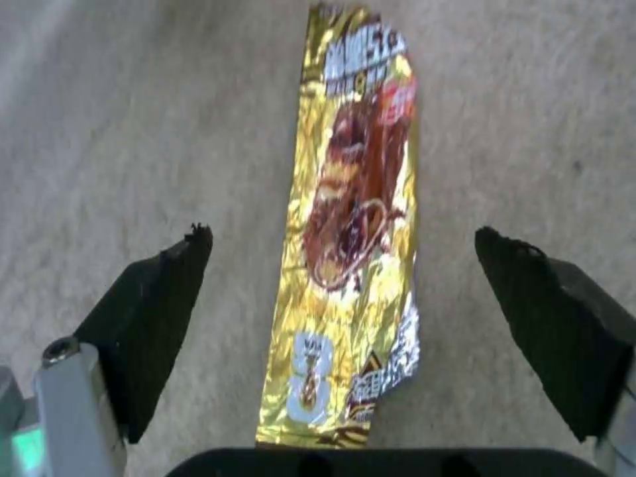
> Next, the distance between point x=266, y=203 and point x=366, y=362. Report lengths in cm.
approximately 8.9cm
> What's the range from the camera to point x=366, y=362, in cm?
approximately 14.9cm
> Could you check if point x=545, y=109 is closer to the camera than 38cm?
yes
